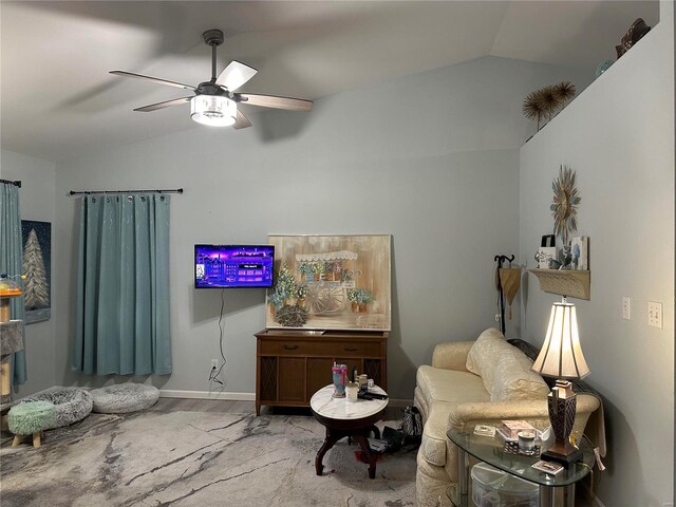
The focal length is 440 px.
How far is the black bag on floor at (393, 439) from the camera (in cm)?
325.0
